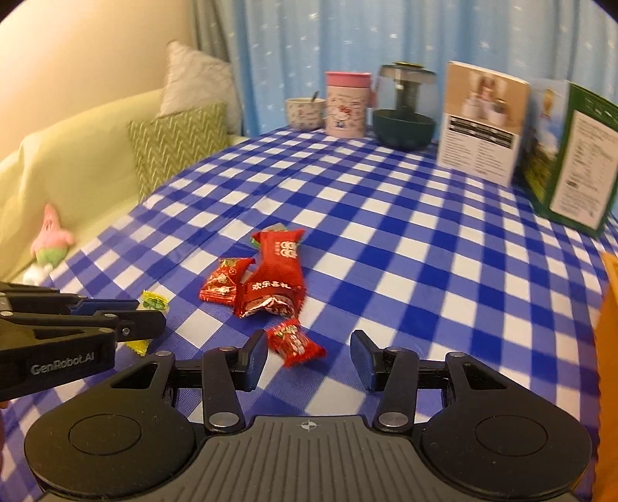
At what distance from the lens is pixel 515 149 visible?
0.334 metres

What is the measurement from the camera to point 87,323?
102mm

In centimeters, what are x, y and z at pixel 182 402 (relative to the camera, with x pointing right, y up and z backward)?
(-7.6, -8.1, -14.9)

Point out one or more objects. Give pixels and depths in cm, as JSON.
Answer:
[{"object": "small red candy", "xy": [295, 343], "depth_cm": 16.7}]

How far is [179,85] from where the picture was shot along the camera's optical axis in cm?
92.7

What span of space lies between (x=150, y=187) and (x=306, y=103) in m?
0.781

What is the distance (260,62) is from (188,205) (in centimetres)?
98.0

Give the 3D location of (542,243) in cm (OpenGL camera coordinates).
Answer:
(27.7, 2.8, -25.8)

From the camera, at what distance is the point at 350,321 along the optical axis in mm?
201

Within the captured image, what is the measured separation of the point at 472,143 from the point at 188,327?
18.03 inches

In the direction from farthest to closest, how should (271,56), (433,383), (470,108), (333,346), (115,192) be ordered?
1. (115,192)
2. (271,56)
3. (470,108)
4. (333,346)
5. (433,383)

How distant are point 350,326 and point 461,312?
0.291 ft

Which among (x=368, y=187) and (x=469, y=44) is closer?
(x=368, y=187)

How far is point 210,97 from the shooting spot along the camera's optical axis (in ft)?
3.340

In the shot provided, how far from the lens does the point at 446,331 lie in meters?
0.188

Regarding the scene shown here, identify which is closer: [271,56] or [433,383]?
[433,383]

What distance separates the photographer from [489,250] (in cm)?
25.3

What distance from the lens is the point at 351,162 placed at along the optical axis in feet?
1.377
